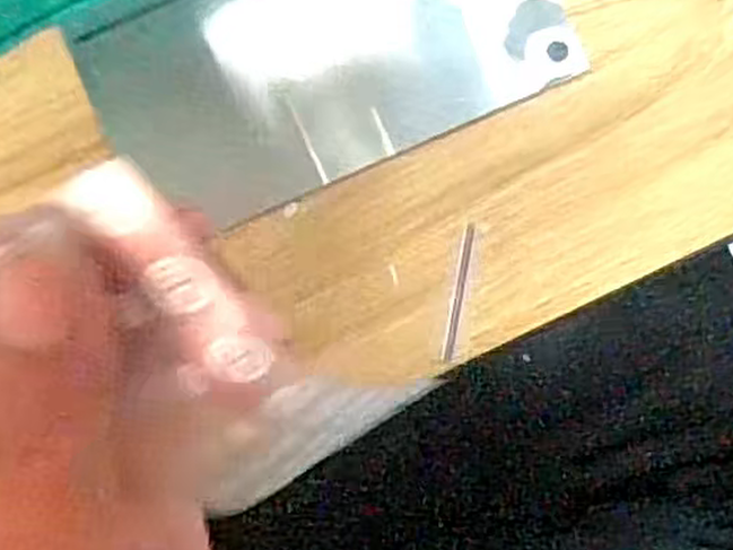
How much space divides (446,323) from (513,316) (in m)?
0.021

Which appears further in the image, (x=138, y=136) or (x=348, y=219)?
(x=138, y=136)

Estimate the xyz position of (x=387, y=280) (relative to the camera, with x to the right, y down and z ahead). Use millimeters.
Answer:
(7, 2, 265)

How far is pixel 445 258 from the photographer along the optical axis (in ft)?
0.872

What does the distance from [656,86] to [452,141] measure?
6.7 cm

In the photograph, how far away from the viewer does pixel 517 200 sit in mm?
265

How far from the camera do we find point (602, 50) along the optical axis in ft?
0.890

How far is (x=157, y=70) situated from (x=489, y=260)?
12.8 cm

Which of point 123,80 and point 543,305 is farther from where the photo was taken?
point 123,80

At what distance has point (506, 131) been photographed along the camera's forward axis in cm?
26.6

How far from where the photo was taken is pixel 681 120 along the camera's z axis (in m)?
0.267

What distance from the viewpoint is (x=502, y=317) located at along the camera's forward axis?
261 millimetres

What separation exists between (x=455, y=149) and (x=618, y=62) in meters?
0.058

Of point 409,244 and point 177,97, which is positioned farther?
point 177,97

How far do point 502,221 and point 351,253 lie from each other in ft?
0.153

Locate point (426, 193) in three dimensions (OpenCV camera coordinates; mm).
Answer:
(19, -24, 266)

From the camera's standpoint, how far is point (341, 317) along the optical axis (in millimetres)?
260

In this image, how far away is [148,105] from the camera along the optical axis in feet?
0.999

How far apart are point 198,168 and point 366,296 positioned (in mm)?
92

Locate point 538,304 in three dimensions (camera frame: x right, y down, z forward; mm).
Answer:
(53, 9, 262)

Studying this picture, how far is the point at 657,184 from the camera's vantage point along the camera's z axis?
0.869ft
